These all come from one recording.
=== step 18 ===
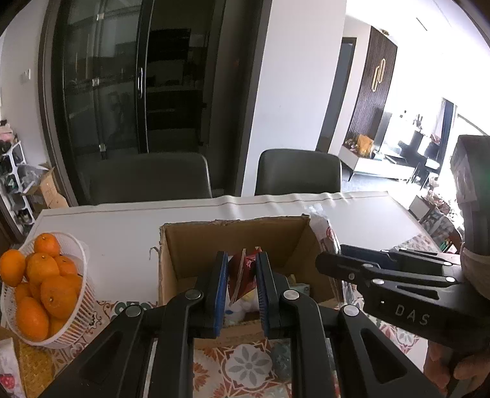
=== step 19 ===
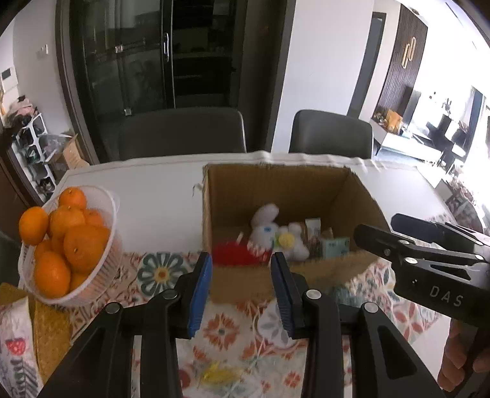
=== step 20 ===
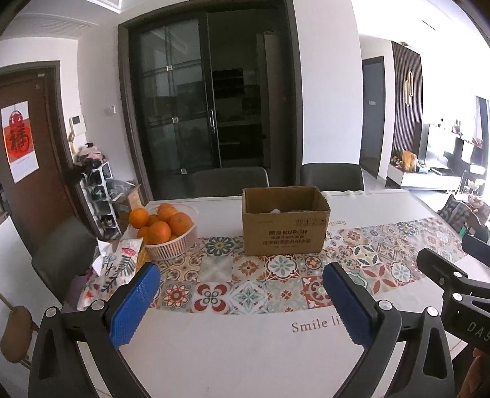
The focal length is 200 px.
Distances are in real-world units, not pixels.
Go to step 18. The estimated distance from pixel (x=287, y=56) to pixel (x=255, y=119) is five hundred twelve millimetres.
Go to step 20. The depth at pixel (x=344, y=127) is one thousand five hundred twenty-two millimetres.
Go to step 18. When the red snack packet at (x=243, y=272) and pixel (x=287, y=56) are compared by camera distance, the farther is pixel (x=287, y=56).
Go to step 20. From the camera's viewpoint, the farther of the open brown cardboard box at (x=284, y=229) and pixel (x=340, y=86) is pixel (x=340, y=86).
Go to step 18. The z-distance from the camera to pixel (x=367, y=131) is two thousand five hundred one millimetres.
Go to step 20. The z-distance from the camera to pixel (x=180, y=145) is one thousand seven hundred twenty-seven millimetres.
